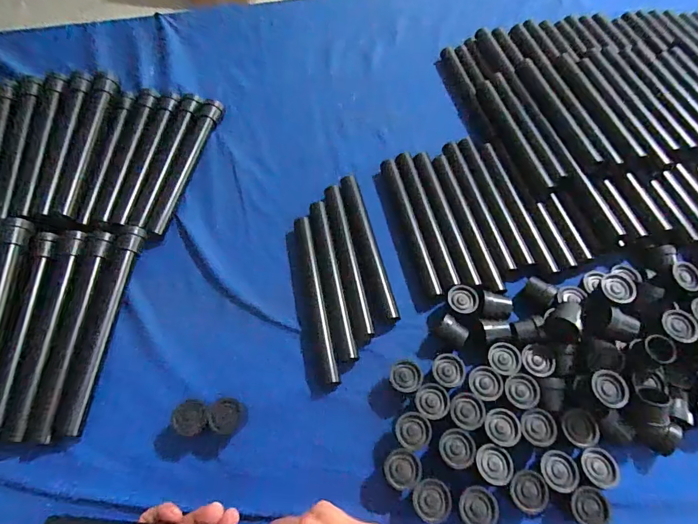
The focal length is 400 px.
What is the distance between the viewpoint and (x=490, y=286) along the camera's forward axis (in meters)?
0.486

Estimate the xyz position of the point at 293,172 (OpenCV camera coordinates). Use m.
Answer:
(-0.081, -0.132, 0.584)

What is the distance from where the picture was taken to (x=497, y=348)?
43.9 cm

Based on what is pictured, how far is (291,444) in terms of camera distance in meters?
0.417

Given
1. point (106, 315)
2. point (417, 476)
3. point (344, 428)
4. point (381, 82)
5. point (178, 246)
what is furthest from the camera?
point (381, 82)

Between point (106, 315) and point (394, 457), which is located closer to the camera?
point (394, 457)

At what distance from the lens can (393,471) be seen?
1.246 ft

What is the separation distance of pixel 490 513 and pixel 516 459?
0.181 ft

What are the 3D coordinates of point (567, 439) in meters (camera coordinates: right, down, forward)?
(0.216, 0.175, 0.391)

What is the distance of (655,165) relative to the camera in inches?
20.70

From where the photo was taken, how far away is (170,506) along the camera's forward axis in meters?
0.349

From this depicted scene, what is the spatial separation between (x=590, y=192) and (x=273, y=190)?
0.431 metres

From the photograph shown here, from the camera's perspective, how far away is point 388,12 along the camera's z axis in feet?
2.555

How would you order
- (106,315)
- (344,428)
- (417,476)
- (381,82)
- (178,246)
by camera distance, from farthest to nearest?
(381,82)
(178,246)
(106,315)
(344,428)
(417,476)

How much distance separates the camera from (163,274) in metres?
0.498

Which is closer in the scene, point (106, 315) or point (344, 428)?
point (344, 428)

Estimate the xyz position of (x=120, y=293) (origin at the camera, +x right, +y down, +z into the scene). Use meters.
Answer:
(-0.278, 0.038, 0.482)

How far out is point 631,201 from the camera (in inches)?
20.32

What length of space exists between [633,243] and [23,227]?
2.474ft

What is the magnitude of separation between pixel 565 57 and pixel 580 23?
0.121m

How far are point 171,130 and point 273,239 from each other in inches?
9.72

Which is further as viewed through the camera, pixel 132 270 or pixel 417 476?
pixel 132 270

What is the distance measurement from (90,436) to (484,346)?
426mm
